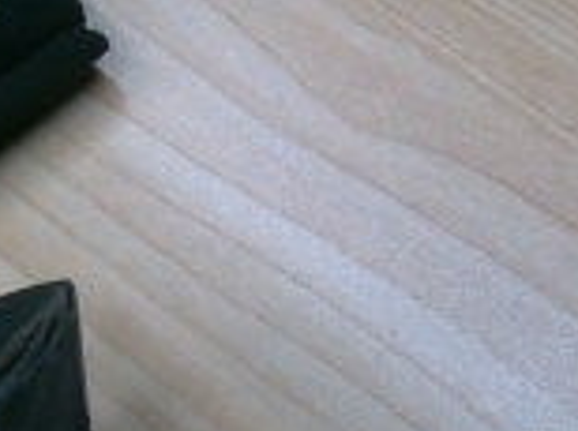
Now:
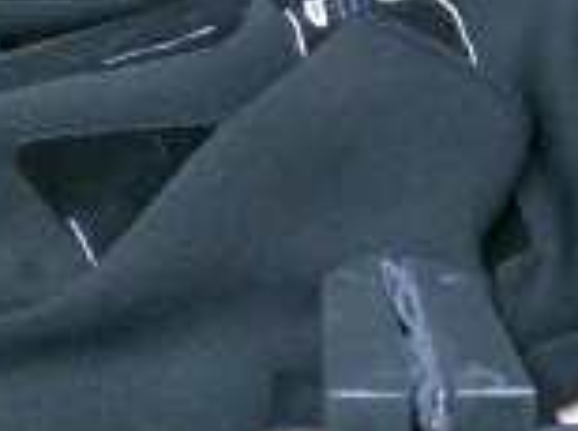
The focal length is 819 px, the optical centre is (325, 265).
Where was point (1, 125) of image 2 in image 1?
out of view
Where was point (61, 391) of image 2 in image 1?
out of view
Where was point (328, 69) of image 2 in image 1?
out of view
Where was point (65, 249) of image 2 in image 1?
out of view
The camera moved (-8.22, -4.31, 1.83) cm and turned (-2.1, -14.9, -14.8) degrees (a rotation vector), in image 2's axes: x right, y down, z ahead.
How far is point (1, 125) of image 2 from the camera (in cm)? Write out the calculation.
Same point in image 1: out of view, so can't triangulate
Depth ≈ 12.9 cm
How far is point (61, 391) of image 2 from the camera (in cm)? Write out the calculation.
Same point in image 1: out of view, so can't triangulate
Depth ≈ 11.8 cm
